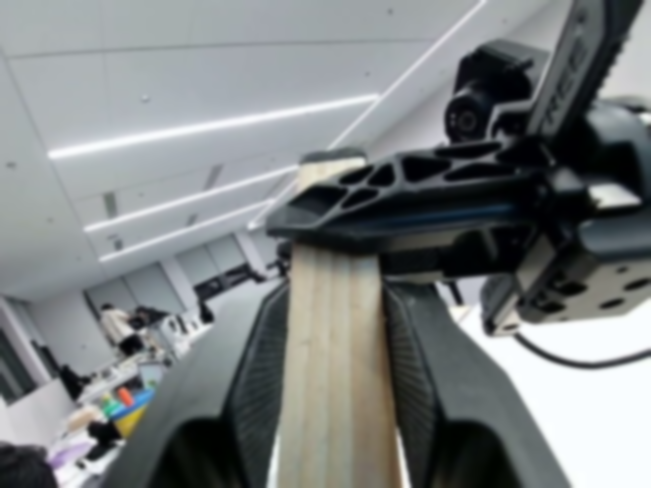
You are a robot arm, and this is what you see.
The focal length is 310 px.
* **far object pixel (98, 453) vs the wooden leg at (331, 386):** pixel (98, 453)
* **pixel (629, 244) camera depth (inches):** 3.4
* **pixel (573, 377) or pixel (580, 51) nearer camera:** pixel (580, 51)
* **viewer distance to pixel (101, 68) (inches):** 79.2
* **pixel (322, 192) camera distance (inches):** 4.2
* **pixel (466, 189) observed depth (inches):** 3.9
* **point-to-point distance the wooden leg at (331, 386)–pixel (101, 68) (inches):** 110.0
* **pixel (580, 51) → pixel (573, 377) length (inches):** 18.6
